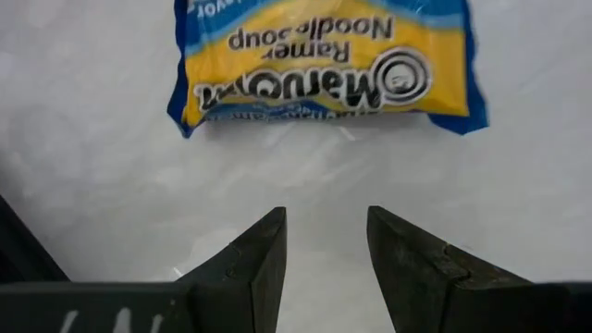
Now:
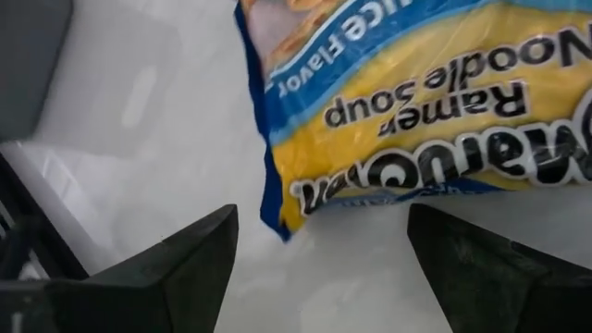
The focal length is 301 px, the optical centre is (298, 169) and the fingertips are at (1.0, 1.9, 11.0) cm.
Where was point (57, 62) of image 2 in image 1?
out of view
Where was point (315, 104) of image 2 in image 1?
[224, 29]
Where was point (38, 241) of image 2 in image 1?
out of view
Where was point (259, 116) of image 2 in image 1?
[179, 31]
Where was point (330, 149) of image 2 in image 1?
[228, 65]
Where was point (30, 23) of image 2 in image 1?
out of view
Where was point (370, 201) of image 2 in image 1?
[254, 115]
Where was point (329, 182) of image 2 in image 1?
[223, 88]
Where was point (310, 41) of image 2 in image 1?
out of view
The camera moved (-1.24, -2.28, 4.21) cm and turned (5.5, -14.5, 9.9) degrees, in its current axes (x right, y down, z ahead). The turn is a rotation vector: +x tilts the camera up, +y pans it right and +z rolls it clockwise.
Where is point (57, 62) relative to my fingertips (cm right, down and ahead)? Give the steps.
In image 1: out of view, so can't triangulate
Estimated depth ≈ 20.0 cm
Right of the camera ≈ -16.2 cm
Down from the camera ≈ -7.2 cm
From the fingertips = (right, down, depth) - fingertips = (-16.2, -7.2, 20.0) - (1.0, 1.9, 11.0) = (-17.2, -9.1, 9.0) cm
Is that point where the fingertips would close? no
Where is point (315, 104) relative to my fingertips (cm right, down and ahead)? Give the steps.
In image 1: (224, 29)
Lens distortion: small
Corrected for the turn = (224, 29) rotated by (-5.5, 14.5, -9.9) degrees = (284, 74)
Disparity in x = 284 - 315 = -31 px
Pixels from centre = 284 - 298 = -14 px
Depth = (focal length · move right - pixels from centre · move ahead) / disparity = (301 · (-1.24) - (-14) · 4.21) / (-31) = (-373.24 - (-58.94)) / (-31) = -314.3 / (-31) = 10.1 cm
Right of the camera = (x - centre x) · depth / focal length = (315 - 298) · 10.1 / 301 = 0.6 cm
Down from the camera = (y - centre y) · depth / focal length = (104 - 169) · 10.1 / 301 = -2.2 cm
From the fingertips = (right, down, depth) - fingertips = (0.6, -2.2, 10.1) - (1.0, 1.9, 11.0) = (-0.4, -4.1, -0.9) cm
Is that point where the fingertips would close? no
